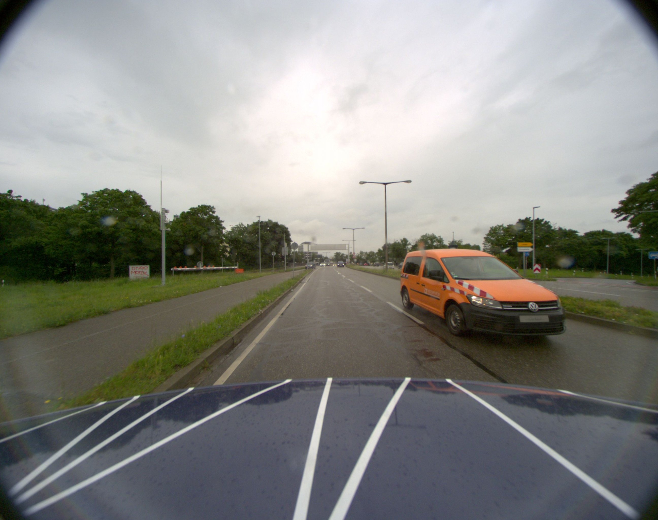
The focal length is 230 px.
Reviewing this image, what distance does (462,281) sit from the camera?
6172 millimetres

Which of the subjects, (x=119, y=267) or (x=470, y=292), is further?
(x=119, y=267)

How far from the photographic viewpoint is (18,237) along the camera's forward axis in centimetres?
2914

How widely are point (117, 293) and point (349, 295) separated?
1292cm

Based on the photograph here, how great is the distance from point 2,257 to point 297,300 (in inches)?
1740

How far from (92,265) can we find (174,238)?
55.3 feet

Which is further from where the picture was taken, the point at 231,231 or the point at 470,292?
the point at 231,231

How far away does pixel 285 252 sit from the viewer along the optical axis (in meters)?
50.2

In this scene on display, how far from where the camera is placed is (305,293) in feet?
41.6

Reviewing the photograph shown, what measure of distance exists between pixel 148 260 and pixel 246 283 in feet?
112

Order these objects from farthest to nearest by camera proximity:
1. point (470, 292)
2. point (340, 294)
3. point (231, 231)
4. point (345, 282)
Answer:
point (231, 231) > point (345, 282) > point (340, 294) > point (470, 292)

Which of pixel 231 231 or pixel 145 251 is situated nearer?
pixel 145 251

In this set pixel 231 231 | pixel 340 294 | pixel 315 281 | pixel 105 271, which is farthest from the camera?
pixel 231 231

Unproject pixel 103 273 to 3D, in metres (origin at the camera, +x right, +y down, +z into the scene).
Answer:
(-37.36, 1.70, 38.05)

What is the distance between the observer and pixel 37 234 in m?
30.0

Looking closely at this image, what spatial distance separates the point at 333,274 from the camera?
94.3 ft

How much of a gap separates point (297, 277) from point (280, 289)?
7.08 m

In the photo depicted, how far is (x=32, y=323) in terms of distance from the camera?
19.0 feet

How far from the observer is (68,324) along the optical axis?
17.9 ft

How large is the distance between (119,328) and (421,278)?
8500 millimetres

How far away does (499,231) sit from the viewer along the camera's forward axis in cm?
5914

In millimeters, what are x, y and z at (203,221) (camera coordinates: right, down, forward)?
(-19952, -6510, 36363)

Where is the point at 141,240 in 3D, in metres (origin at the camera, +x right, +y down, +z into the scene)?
(-26.95, -3.19, 33.03)
